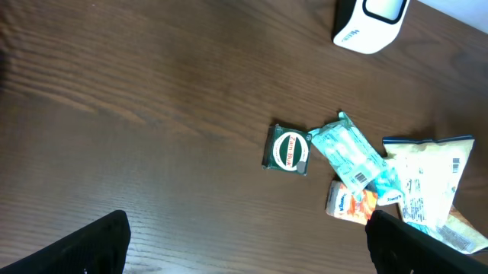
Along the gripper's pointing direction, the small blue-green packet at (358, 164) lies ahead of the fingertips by 248 millimetres.
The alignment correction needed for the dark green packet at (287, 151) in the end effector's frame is 59 millimetres to the right and 103 millimetres down.
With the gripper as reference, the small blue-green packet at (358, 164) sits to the right.
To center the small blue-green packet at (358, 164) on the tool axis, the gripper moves 171 millimetres to the right and 128 millimetres down.
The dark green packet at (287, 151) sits 269 millimetres from the gripper's fingertips.
